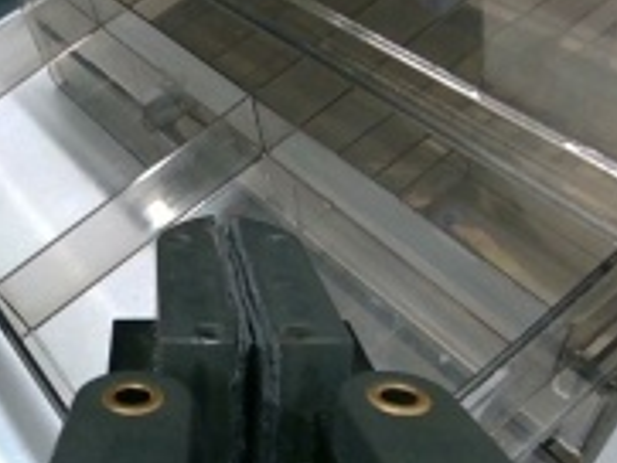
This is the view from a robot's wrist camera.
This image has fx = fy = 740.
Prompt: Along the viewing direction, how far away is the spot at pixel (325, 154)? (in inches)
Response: It's roughly 5.9 inches from the lens.

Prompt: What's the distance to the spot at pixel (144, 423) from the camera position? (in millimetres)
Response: Approximately 65 millimetres.

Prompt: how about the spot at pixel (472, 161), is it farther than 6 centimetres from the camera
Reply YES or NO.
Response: YES

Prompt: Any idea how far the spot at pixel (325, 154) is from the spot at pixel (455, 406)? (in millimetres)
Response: I get 84 millimetres.

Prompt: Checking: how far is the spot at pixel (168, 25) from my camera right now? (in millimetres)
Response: 170 millimetres, roughly.

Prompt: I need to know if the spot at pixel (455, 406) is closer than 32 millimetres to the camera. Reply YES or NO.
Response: NO

